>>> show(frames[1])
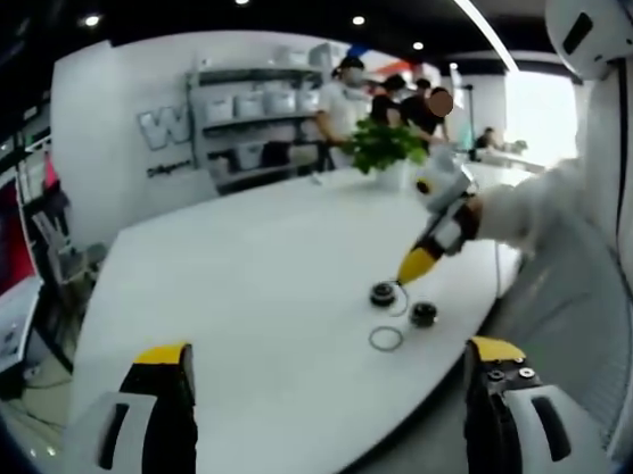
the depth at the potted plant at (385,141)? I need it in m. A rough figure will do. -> 0.9 m
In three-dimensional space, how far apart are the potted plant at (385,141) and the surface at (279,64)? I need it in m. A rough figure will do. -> 1.9 m
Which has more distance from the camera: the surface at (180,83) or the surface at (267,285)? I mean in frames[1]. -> the surface at (180,83)
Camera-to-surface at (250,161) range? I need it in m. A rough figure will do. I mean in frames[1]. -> 2.4 m
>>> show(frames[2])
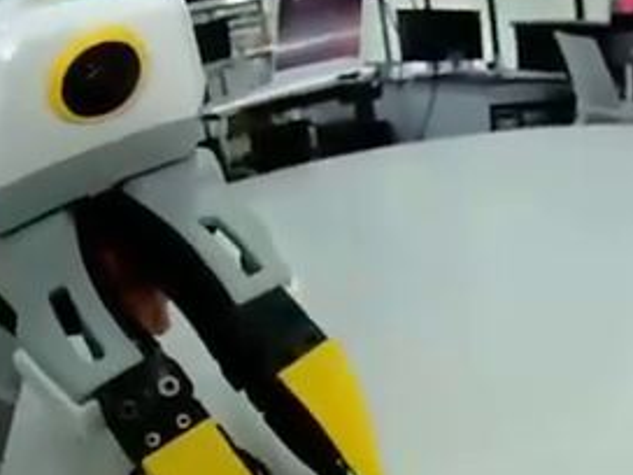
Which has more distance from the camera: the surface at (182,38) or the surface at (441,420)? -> the surface at (441,420)
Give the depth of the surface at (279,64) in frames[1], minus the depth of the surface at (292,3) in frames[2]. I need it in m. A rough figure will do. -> 1.1 m
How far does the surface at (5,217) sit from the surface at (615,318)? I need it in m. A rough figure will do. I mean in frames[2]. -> 0.3 m
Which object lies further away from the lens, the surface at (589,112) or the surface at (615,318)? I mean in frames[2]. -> the surface at (589,112)
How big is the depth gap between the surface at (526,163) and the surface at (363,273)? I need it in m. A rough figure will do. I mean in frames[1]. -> 1.7 m
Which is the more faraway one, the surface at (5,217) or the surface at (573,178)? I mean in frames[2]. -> the surface at (573,178)
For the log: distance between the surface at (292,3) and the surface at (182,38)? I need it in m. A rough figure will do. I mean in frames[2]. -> 0.9 m
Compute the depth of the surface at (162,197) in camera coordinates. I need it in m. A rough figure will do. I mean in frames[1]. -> 1.3 m
